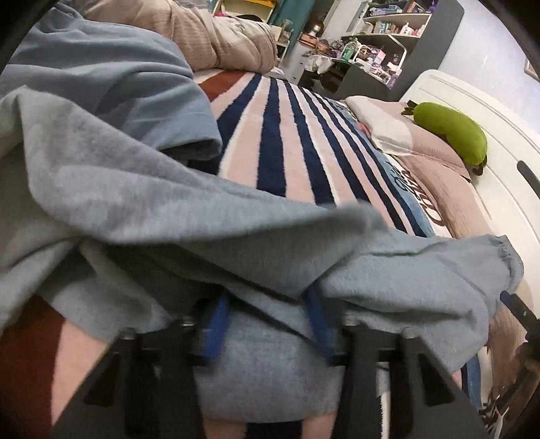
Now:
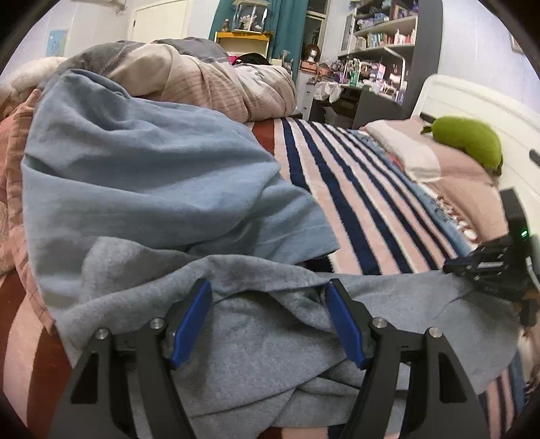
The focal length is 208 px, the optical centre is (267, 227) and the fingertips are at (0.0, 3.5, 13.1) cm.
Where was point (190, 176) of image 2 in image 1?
[85, 60]
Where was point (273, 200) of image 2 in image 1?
[148, 82]
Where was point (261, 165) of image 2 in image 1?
[161, 63]
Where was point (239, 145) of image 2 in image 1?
[143, 45]
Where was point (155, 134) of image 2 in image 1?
[75, 34]
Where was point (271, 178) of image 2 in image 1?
[160, 69]
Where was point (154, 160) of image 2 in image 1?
[64, 48]
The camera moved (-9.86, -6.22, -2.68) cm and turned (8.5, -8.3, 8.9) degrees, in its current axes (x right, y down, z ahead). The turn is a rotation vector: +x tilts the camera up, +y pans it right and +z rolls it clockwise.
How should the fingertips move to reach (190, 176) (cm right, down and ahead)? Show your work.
Match in image 1: (85, 60)
Lens distortion: too large to triangulate
Estimated depth: about 13.8 cm
Right of the camera: about -5.5 cm
Down from the camera: about -3.7 cm
From the fingertips = (right, down, depth) - fingertips = (-5.5, -3.7, 13.8) - (0.0, 3.5, 13.1) = (-5.5, -7.2, 0.7) cm
If I closed now, would that point be between the fingertips? no
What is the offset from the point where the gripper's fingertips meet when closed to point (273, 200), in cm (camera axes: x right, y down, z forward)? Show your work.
Match in image 1: (148, 82)
Lens distortion: too large to triangulate
Estimated depth: about 17.3 cm
Right of the camera = (x - centre x) * depth / focal length = (273 - 267) * 17.3 / 208 = 0.5 cm
Down from the camera = (y - centre y) * depth / focal length = (200 - 227) * 17.3 / 208 = -2.2 cm
From the fingertips = (right, down, depth) - fingertips = (0.5, -2.2, 17.3) - (0.0, 3.5, 13.1) = (0.5, -5.7, 4.2) cm
If I closed now, would that point be between the fingertips? no
